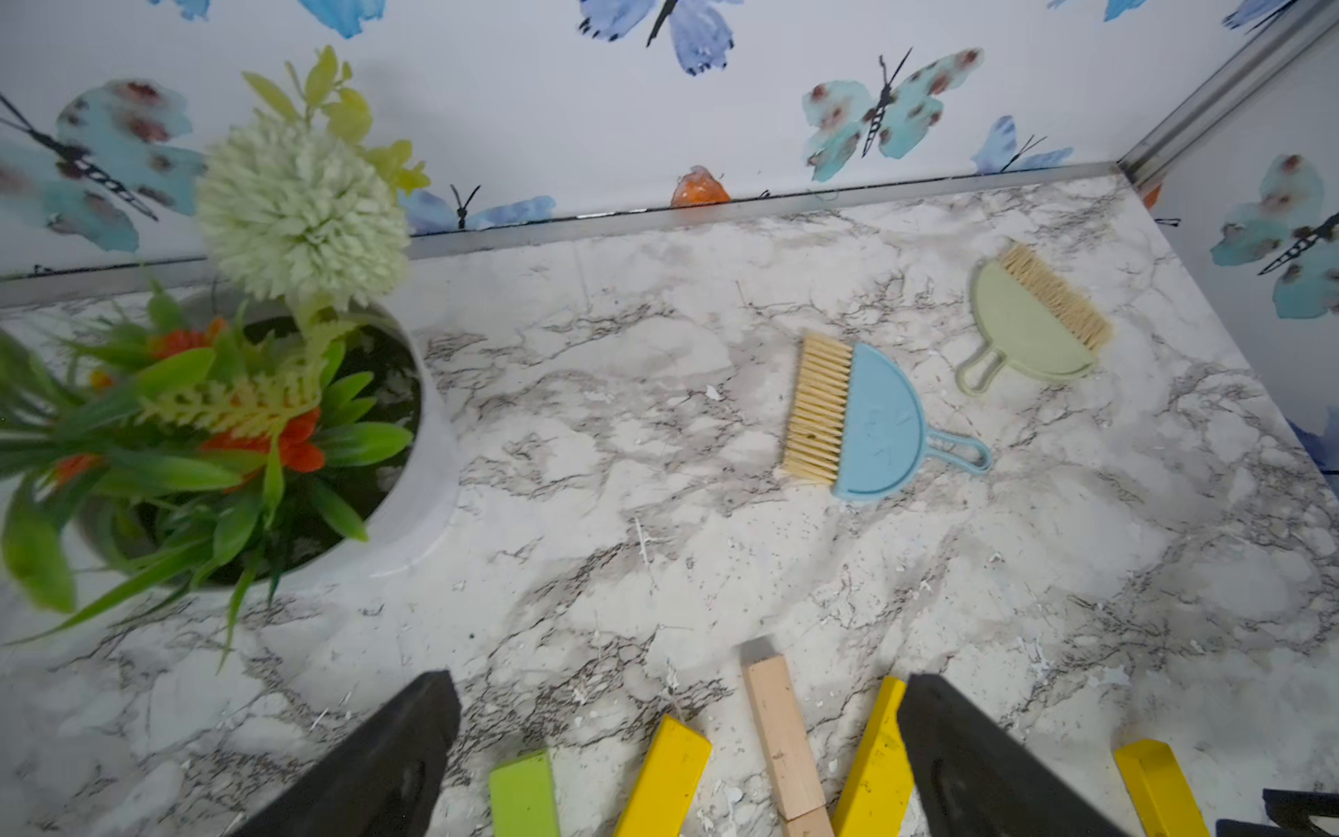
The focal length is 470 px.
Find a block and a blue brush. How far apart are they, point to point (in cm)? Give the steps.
Block: pixel (681, 751), depth ≈ 26.1 cm
Blue brush: pixel (858, 434), depth ≈ 35.3 cm
Offset across the image ≈ 21.2 cm
Depth offset = 35.3 − 26.1 = 9.2 cm
Distance = √(offset across the image² + depth offset²) = √(21.2² + 9.2²) = 23.1 cm
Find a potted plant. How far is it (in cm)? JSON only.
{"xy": [174, 475], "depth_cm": 12.4}
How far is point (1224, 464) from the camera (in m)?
0.40
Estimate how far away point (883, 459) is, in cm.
35.1
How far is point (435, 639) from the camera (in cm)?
27.5
